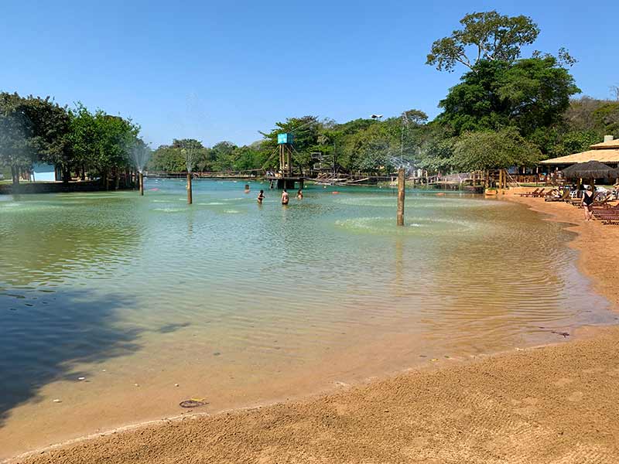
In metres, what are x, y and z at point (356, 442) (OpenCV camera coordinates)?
(0.36, 1.62, 3.71)

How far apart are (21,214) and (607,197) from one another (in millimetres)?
31321

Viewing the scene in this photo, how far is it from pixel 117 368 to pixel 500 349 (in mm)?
4665

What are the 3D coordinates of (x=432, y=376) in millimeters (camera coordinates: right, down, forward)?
(1309, 1530, 5117)

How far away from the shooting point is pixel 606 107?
233 feet

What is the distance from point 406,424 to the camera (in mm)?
3998

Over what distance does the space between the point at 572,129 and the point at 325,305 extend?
229ft

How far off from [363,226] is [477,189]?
36256 millimetres

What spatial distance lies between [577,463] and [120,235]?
16787 millimetres

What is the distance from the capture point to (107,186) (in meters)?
58.0

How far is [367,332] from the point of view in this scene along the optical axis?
6891 mm

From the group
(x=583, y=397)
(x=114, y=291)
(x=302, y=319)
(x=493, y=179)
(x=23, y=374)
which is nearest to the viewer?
(x=583, y=397)

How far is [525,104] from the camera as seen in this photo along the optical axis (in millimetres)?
59688

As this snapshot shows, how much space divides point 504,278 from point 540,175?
48.7 m

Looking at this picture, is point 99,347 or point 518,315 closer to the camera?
point 99,347

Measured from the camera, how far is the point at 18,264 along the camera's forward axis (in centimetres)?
1194

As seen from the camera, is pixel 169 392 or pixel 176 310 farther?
pixel 176 310

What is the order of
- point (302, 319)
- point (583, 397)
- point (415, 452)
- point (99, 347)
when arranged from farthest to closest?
1. point (302, 319)
2. point (99, 347)
3. point (583, 397)
4. point (415, 452)

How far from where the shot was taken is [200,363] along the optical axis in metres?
5.71

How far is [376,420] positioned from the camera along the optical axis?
4078 millimetres

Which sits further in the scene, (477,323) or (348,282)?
(348,282)

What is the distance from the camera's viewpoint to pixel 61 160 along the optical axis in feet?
162

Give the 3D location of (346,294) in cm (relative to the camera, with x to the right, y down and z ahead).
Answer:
(70, 118, 914)
